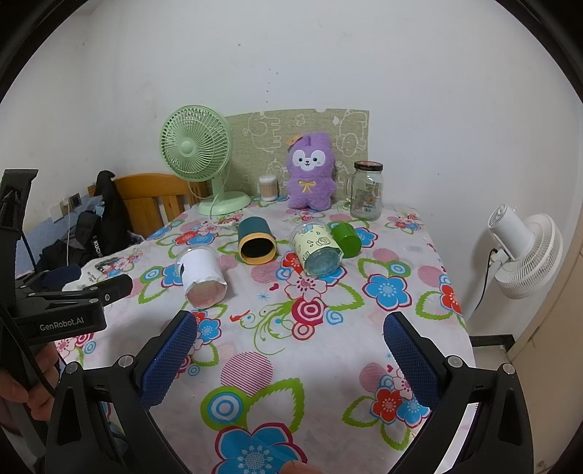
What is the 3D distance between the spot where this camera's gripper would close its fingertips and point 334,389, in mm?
138

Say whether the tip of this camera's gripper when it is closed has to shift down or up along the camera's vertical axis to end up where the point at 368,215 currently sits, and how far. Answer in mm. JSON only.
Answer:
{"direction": "up", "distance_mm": 120}

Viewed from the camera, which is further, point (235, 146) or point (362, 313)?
point (235, 146)

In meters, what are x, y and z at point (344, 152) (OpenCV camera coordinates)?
(0.161, -0.286, 0.605)

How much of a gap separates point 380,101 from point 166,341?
2.268 ft

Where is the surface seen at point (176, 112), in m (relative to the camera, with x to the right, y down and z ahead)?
(-0.298, -0.357, 0.454)

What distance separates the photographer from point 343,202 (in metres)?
0.650

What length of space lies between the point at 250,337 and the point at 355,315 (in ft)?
0.468

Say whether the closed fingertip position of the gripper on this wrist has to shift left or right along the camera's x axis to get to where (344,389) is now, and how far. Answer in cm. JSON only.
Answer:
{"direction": "right", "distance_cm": 5.6}

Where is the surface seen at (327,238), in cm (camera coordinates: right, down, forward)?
(5.8, -1.7, 35.0)

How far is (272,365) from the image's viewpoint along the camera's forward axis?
23.0 cm

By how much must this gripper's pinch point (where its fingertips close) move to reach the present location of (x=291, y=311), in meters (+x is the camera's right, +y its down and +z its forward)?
(0.001, 0.049, 0.172)

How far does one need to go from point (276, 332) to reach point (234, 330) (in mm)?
55

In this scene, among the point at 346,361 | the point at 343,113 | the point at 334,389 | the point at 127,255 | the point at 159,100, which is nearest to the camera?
the point at 334,389

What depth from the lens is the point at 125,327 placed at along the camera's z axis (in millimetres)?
267

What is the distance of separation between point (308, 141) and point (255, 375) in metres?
0.585

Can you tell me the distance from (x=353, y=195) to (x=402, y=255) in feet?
0.677

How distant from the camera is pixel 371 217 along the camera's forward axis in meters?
0.531

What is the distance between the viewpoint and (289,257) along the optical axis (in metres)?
0.418

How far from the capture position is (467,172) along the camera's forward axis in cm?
50.7

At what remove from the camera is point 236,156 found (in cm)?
69.8

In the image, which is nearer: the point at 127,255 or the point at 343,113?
the point at 127,255

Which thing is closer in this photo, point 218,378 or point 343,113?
point 218,378

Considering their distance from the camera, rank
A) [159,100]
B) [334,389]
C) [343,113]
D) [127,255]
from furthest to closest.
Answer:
[159,100] → [343,113] → [127,255] → [334,389]

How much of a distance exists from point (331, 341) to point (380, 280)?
0.483 ft

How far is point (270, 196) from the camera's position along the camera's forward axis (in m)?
0.697

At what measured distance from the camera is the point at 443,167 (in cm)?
53.1
